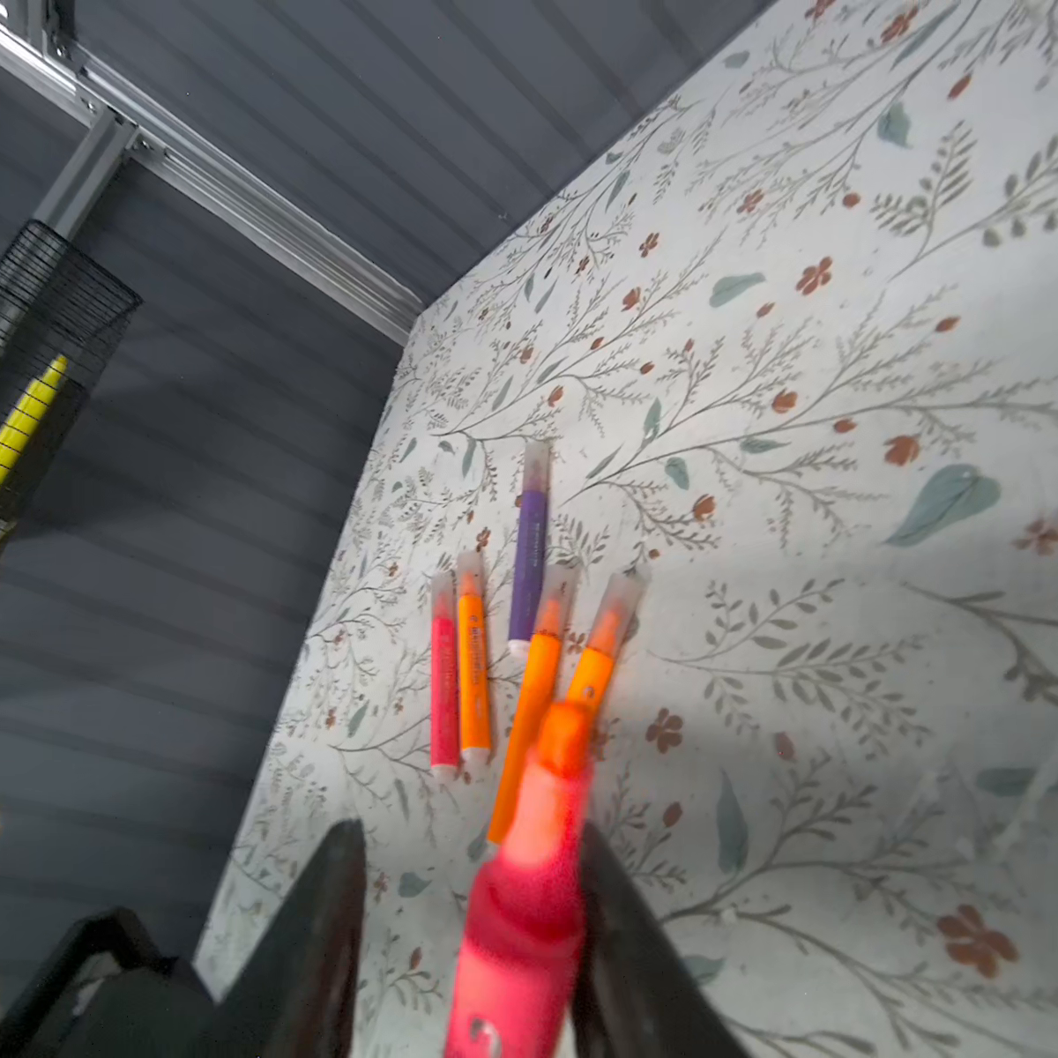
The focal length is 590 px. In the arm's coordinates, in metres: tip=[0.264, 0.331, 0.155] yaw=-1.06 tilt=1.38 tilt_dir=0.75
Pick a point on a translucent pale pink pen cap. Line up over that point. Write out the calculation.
Translucent pale pink pen cap: at (627, 585)
Spot straight below the gripper: (890, 985)
Offset right in the picture ≈ -0.041 m
Offset up in the picture ≈ 0.147 m
Picture right, in the arm's axes = (cos(yaw), sin(yaw)) = (cos(-1.06), sin(-1.06)) = (0.489, -0.872)
Picture up, in the arm's axes = (-sin(yaw), cos(yaw)) = (0.872, 0.489)
Move = offset right * picture right + offset up * picture up = -0.041 * (0.489, -0.872) + 0.147 * (0.872, 0.489) = (0.108, 0.108) m
New position = tip + move = (0.264, 0.331) + (0.108, 0.108) = (0.372, 0.439) m
Length of the move = sqrt(0.108^2 + 0.108^2) = 0.153 m
Lined up to begin with (within 0.02 m)? 0.153 >= 0.02, so no
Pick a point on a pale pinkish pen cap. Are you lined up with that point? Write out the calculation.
Pale pinkish pen cap: at (444, 578)
Spot straight below the gripper: (890, 985)
Offset right in the picture ≈ -0.177 m
Offset up in the picture ≈ 0.238 m
Picture right, in the arm's axes = (cos(yaw), sin(yaw)) = (cos(-1.06), sin(-1.06)) = (0.489, -0.872)
Picture up, in the arm's axes = (-sin(yaw), cos(yaw)) = (0.872, 0.489)
Move = offset right * picture right + offset up * picture up = -0.177 * (0.489, -0.872) + 0.238 * (0.872, 0.489) = (0.121, 0.271) m
New position = tip + move = (0.264, 0.331) + (0.121, 0.271) = (0.385, 0.602) m
Length of the move = sqrt(0.121^2 + 0.271^2) = 0.297 m
Lined up (within 0.02 m)? 0.297 >= 0.02, so no
